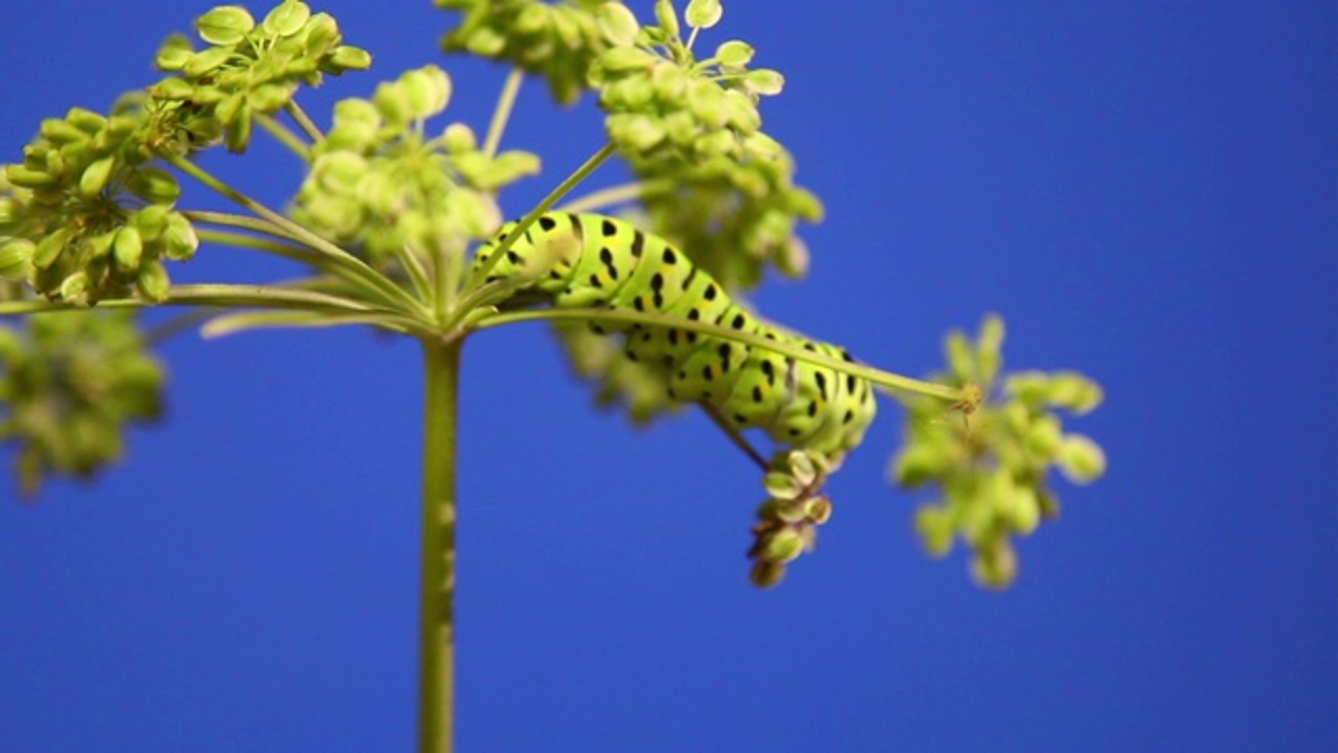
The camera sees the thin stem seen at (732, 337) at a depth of 22.9 cm.
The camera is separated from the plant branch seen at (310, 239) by 23.2 cm.
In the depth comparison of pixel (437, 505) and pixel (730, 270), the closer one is pixel (437, 505).
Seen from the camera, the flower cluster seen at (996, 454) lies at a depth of 22.9 cm.
